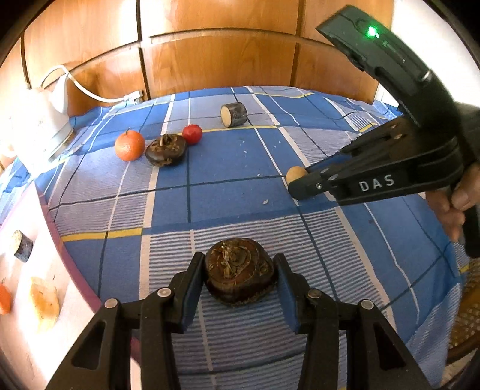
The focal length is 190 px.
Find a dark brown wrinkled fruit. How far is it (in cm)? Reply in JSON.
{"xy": [238, 270], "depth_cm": 9.8}
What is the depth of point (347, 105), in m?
0.39
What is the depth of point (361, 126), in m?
0.28
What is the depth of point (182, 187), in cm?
17.2
